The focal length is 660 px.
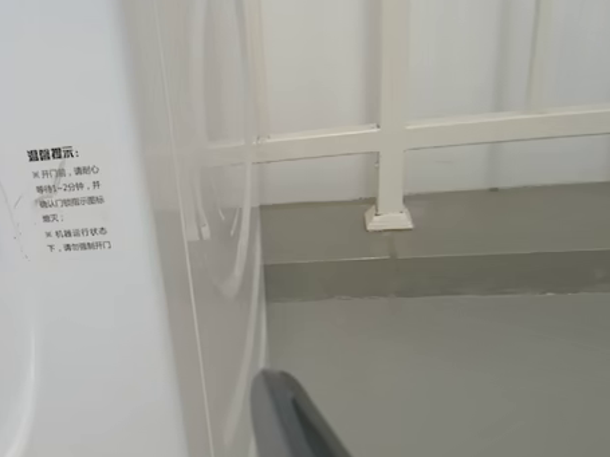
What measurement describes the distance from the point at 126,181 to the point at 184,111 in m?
0.072

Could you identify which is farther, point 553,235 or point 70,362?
point 553,235

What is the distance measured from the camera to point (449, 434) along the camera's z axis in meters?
0.814

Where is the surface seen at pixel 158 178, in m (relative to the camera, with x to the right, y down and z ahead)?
(-0.058, -0.021, 0.268)

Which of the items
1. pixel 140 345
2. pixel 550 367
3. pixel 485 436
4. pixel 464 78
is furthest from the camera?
pixel 464 78

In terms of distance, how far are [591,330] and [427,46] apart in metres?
0.443

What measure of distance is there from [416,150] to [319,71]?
222 millimetres

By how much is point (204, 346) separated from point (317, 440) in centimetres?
27.0

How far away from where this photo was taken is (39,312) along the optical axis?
27.4 cm

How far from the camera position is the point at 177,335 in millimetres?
293

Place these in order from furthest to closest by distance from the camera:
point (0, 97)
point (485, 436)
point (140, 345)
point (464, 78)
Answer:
point (464, 78) > point (485, 436) > point (140, 345) > point (0, 97)

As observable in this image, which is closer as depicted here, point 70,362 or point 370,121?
point 70,362

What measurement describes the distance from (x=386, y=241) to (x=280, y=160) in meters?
0.203

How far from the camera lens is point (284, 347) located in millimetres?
972

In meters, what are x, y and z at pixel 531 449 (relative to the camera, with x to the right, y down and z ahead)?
(0.239, 0.242, 0.793)

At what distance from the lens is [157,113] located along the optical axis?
0.863ft

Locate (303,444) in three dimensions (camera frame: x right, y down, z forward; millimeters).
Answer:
(0, 27, 84)

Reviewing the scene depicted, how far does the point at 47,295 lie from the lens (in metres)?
0.270

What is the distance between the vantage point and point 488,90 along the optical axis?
1.068 metres

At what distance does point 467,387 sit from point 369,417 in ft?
0.434

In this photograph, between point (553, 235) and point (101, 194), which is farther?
point (553, 235)

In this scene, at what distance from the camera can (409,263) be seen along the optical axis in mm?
1044

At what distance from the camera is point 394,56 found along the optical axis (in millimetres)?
1006
